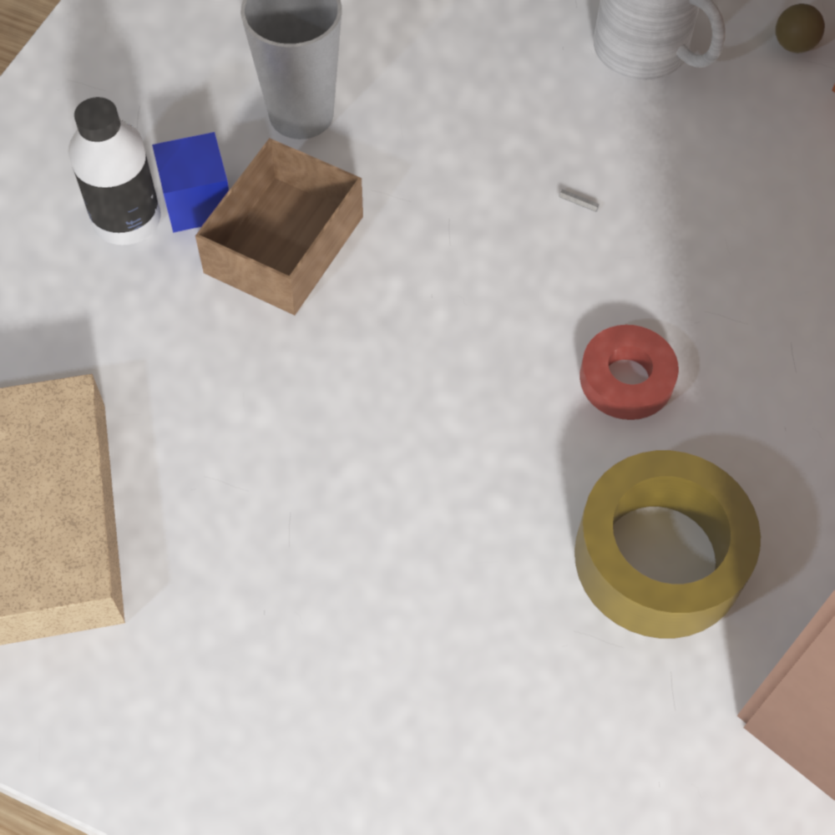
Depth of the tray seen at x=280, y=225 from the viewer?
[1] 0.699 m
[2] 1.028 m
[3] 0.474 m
2
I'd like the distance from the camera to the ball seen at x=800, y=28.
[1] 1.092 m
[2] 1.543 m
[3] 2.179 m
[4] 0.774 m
1
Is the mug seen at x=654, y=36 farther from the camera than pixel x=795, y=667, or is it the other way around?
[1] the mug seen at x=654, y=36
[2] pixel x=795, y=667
1
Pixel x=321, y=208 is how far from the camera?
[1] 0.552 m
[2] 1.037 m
2
